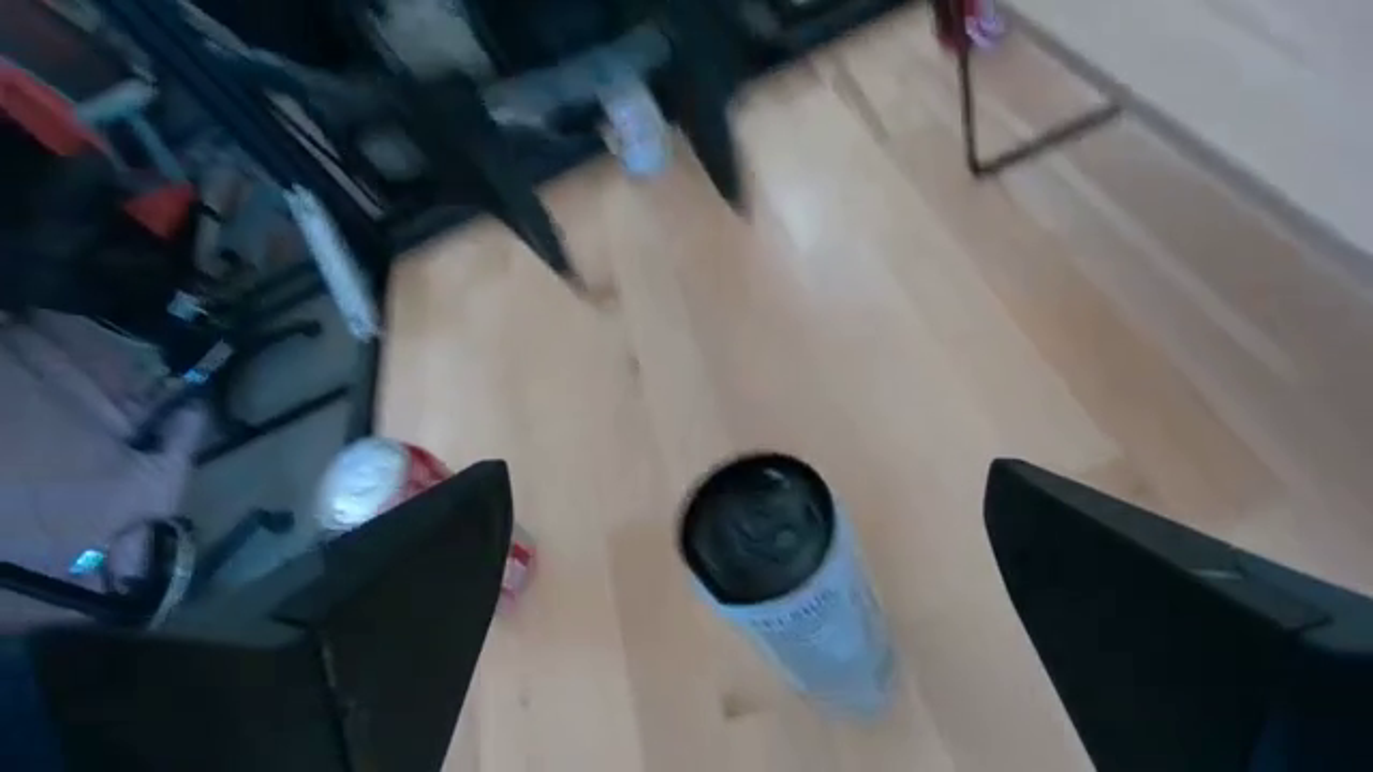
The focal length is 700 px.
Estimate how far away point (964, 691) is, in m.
0.317
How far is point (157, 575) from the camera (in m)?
1.675
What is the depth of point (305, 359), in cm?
226.0
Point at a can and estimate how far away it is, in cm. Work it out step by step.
Position in the image: (764, 535)
Edges: (734, 623), (861, 560)
Size in pixels = √((861 − 734)² + (623 − 560)²) = 142 px
True size ≈ 4.9 cm
Depth = focal length × true size / size in pixels = 700 × 4.9 / 142 = 24.2 cm
